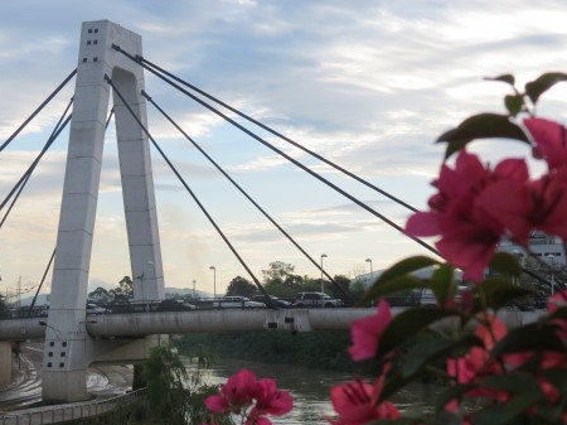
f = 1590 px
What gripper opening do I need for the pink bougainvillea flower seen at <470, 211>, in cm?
Approximately 5.6 cm
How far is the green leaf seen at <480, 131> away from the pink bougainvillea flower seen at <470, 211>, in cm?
Approximately 4.0 cm
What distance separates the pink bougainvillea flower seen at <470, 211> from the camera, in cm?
Approximately 77.0 cm
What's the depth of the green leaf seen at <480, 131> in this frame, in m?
Approximately 0.775 m
